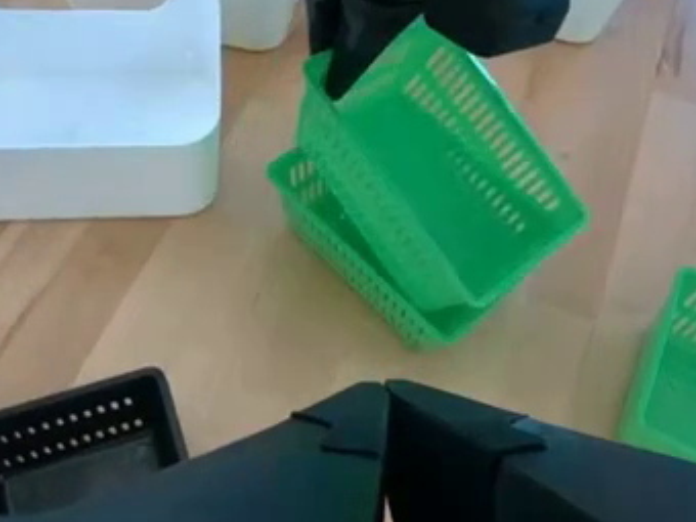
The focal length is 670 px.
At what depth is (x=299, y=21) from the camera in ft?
1.827

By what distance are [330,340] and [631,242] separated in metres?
0.233

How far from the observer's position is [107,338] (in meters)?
0.394

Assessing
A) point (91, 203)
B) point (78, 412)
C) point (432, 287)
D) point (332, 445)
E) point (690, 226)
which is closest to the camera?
point (332, 445)

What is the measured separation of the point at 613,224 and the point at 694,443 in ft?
0.531

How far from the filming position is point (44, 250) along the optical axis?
0.418 metres

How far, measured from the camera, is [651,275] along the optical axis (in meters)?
0.470

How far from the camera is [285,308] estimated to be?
1.376ft

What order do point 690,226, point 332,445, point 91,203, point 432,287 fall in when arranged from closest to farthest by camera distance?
point 332,445 < point 432,287 < point 91,203 < point 690,226

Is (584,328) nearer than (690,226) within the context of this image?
Yes

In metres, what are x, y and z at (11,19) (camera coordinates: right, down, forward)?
(-0.235, -0.168, 0.460)

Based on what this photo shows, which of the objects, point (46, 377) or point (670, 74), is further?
point (670, 74)

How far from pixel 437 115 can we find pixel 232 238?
154mm

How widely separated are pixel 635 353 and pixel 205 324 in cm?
27.8

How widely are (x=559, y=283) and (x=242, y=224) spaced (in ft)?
0.718

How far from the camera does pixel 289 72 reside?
0.526 metres

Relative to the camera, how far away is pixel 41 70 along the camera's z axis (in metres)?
0.483

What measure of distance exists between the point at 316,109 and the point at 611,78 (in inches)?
13.00

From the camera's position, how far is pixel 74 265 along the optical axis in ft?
1.365

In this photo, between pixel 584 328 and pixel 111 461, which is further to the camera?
pixel 584 328

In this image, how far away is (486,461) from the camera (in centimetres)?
6.9

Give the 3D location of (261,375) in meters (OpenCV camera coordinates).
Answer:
(-0.053, 0.069, 0.395)

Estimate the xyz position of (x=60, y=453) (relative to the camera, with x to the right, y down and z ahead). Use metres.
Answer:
(-0.153, 0.102, 0.338)
